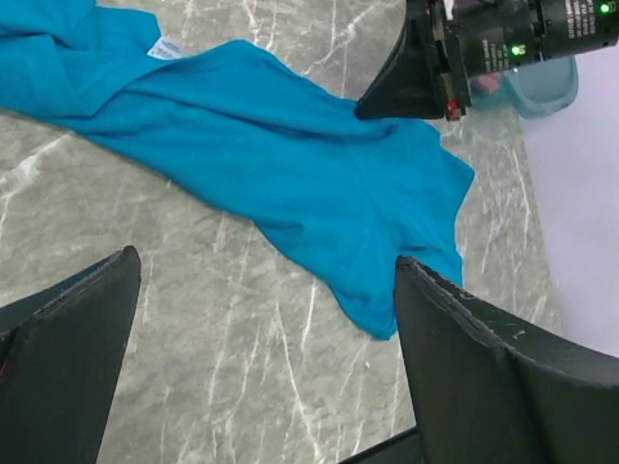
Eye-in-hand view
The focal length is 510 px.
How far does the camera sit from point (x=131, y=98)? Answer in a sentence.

Looking through the camera, point (x=131, y=98) is about 35.2cm away.

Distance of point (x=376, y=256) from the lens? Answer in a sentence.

In camera coordinates, point (x=376, y=256) has a depth of 49.7cm.

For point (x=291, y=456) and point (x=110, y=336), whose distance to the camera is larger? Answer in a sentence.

Between point (x=291, y=456) and point (x=110, y=336), the greater distance from the camera belongs to point (x=291, y=456).

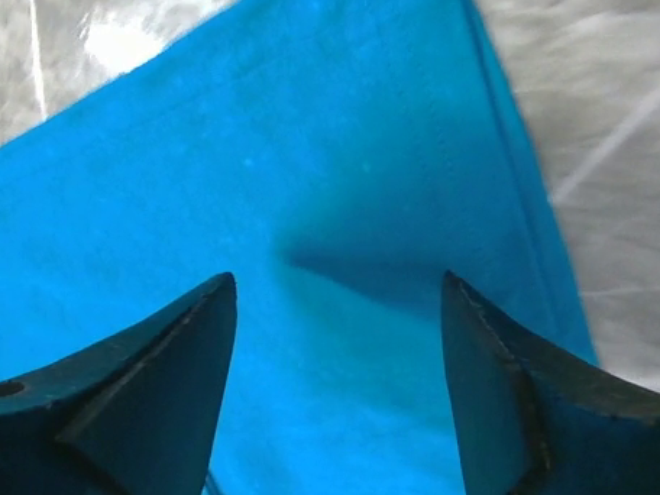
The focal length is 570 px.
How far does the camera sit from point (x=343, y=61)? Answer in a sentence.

Looking through the camera, point (x=343, y=61) is about 13.2cm away.

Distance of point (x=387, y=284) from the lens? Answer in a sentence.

In camera coordinates, point (x=387, y=284) has a depth of 15.9cm.

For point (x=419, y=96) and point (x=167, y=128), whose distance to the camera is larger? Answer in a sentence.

Between point (x=419, y=96) and point (x=167, y=128), the greater distance from the camera belongs to point (x=167, y=128).

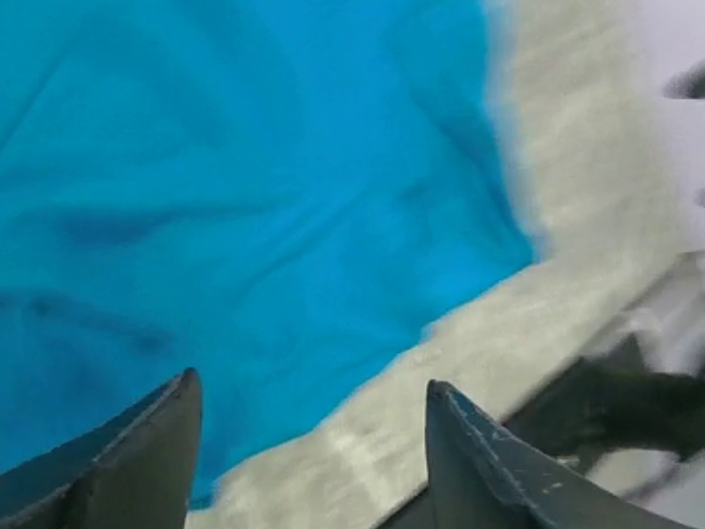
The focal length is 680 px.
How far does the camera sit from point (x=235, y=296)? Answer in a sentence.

Looking through the camera, point (x=235, y=296) is about 35.0cm away.

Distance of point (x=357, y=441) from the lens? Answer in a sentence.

In camera coordinates, point (x=357, y=441) has a depth of 39.7cm.

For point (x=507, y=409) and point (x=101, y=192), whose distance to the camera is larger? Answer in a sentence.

Between point (x=507, y=409) and point (x=101, y=192), the greater distance from the camera belongs to point (x=507, y=409).

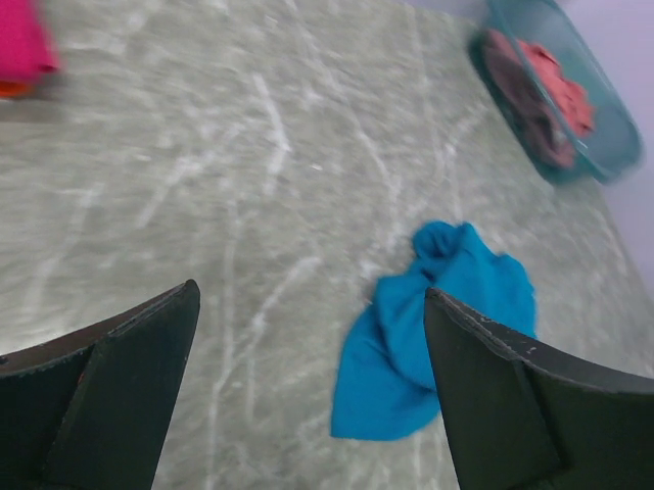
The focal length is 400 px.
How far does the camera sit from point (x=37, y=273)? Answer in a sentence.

Looking through the camera, point (x=37, y=273) is about 29.0cm away.

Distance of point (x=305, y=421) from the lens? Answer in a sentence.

In camera coordinates, point (x=305, y=421) has a depth of 34.6cm.

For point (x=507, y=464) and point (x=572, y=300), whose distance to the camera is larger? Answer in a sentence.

Between point (x=507, y=464) and point (x=572, y=300), the greater distance from the camera belongs to point (x=572, y=300).

